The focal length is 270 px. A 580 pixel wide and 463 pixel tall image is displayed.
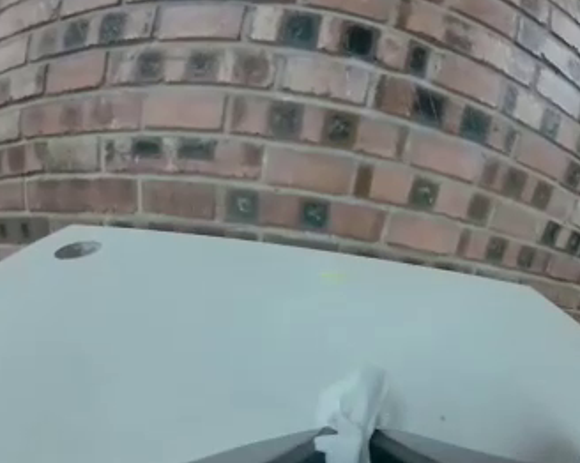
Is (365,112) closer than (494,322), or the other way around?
(494,322)

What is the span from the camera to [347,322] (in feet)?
0.723

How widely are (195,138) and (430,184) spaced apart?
1.086ft

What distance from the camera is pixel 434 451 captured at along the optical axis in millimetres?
57

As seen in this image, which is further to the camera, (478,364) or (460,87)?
(460,87)

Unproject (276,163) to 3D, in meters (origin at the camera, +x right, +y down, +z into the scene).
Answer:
(-0.019, -0.091, 0.368)

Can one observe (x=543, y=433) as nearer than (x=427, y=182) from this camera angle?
Yes

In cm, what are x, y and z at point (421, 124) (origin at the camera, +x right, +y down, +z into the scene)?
(17.4, -15.6, 34.1)

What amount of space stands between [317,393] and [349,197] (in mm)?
283

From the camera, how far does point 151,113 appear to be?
1.168ft

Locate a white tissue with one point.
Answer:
(351,432)

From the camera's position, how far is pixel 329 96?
342 millimetres

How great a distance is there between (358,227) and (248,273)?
0.586 ft

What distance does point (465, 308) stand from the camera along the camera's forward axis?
0.266 meters

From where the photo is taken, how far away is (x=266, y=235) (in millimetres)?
394

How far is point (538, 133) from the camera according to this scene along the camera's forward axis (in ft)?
1.054

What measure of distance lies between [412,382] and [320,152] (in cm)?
30.0

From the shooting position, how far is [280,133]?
357 mm
